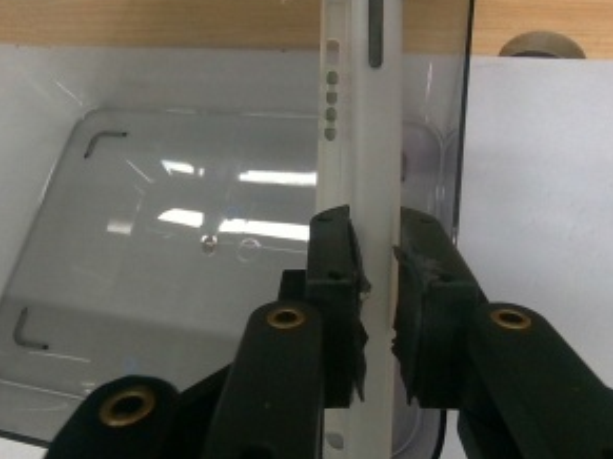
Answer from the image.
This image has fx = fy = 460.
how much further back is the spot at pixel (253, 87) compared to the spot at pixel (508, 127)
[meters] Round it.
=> The spot at pixel (253, 87) sits 0.04 m further back.
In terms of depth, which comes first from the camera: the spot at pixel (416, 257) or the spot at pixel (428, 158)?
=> Pretty sure it's the spot at pixel (416, 257).
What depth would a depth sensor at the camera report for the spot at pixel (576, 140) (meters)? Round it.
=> Maybe 0.22 m.
